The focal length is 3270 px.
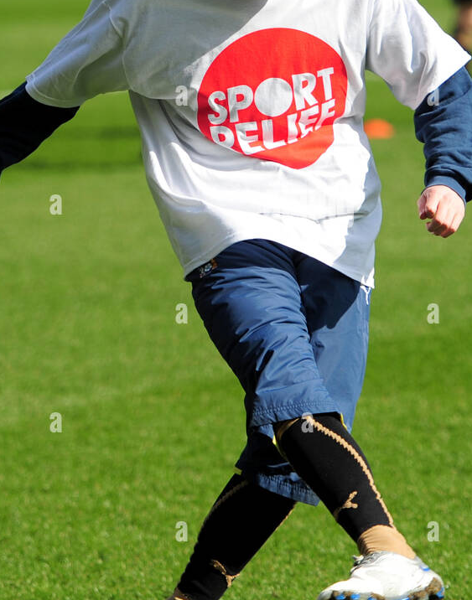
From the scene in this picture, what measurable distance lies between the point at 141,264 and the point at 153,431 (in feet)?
16.0

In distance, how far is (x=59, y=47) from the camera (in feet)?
22.7

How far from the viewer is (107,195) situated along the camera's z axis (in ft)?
60.4

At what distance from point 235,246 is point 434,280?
790 cm

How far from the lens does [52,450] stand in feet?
33.4

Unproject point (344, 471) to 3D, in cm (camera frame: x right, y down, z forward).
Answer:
(20, 31, 598)

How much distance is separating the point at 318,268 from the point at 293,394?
0.69m

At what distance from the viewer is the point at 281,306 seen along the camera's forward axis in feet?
20.8

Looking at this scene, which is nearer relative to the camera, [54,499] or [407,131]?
[54,499]

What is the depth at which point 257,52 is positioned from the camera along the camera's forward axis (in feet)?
22.0

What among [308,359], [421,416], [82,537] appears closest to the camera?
[308,359]

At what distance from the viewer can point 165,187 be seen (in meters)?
6.81

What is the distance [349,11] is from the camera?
6749mm

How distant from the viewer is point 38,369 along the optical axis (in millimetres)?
11939

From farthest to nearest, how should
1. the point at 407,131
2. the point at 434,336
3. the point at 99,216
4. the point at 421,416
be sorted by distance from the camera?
the point at 407,131, the point at 99,216, the point at 434,336, the point at 421,416

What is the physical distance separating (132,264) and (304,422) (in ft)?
30.6

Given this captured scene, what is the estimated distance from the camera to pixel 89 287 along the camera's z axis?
1441cm

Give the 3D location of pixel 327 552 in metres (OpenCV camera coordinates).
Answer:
(0.24, 0.66, 8.52)

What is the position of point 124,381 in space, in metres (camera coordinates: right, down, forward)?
(-0.40, 0.29, 11.61)

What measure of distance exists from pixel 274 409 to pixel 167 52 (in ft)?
3.55

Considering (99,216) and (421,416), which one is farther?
(99,216)

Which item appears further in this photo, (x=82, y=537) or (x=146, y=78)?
(x=82, y=537)

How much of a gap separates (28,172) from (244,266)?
543 inches
